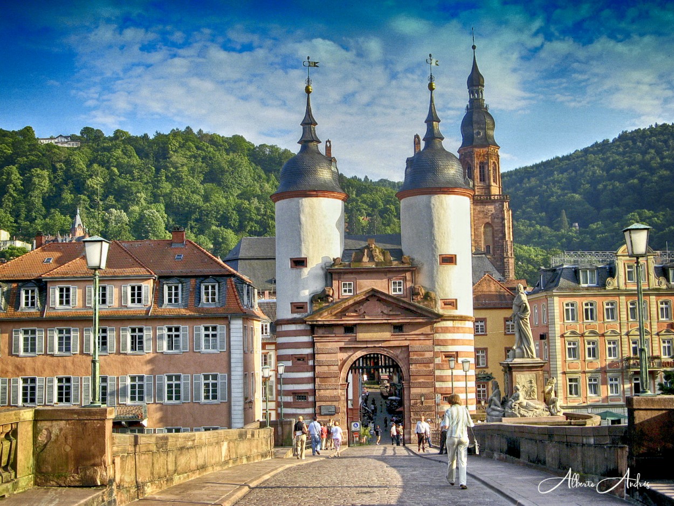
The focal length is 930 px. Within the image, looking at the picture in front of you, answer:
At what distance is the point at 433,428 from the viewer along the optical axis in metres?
50.6

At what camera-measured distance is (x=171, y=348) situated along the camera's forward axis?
51031 millimetres

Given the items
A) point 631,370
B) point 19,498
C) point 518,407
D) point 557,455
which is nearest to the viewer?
point 19,498

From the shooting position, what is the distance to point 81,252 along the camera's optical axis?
5475 cm

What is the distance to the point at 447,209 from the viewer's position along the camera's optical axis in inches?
2125

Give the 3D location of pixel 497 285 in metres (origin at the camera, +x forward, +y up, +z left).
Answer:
(74.50, -2.62, -12.92)

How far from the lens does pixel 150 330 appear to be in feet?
168

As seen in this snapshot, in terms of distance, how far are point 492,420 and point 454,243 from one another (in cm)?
1920

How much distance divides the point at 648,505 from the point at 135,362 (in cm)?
4089

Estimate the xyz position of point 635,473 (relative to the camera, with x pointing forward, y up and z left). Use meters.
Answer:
(14.06, -3.34, -4.53)

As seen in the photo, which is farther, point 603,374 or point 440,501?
point 603,374

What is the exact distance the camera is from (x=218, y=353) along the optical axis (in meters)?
50.8

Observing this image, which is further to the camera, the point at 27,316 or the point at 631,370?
the point at 631,370

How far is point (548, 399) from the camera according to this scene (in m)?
35.9

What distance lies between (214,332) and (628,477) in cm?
3851

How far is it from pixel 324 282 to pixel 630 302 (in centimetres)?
2718

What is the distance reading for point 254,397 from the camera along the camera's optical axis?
54.9m

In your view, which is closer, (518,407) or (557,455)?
(557,455)

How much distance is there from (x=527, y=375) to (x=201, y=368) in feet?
68.3

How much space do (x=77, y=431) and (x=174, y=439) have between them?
451 centimetres

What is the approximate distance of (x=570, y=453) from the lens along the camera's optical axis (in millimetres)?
17984

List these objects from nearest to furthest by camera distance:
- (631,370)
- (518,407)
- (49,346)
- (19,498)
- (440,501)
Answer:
(19,498), (440,501), (518,407), (49,346), (631,370)

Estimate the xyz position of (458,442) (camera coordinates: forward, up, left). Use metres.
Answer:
(17.47, -3.56, -2.28)
